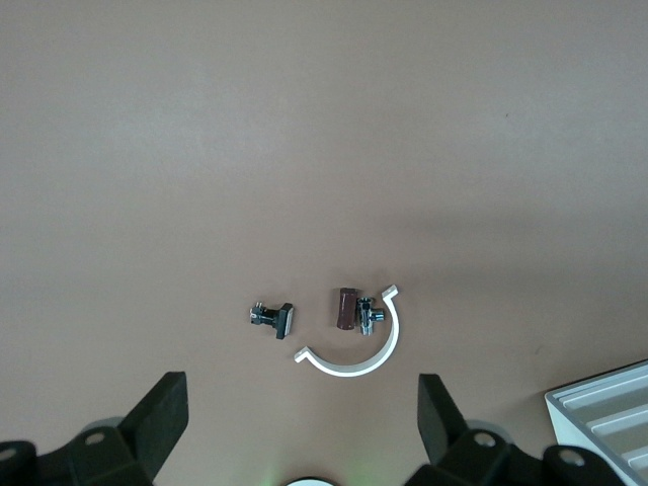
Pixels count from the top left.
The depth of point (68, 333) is 63 cm.
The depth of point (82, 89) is 56 cm.
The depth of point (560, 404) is 63 cm.
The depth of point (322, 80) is 56 cm.
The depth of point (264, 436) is 67 cm.
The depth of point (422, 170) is 59 cm.
